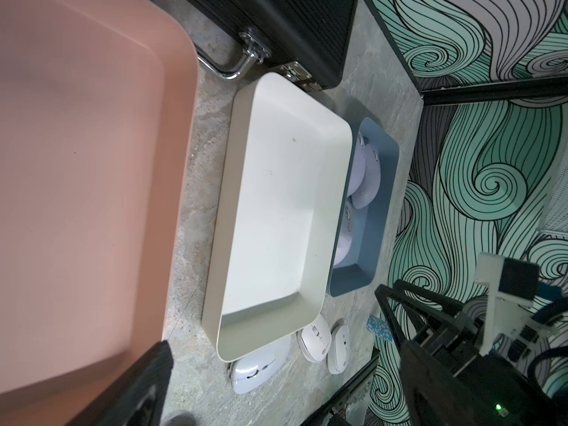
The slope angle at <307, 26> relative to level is 1 deg.
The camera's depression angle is 41 deg.
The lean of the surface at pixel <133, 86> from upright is 88 deg.
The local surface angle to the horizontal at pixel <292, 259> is 0 deg.
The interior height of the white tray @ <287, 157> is 0.037 m.
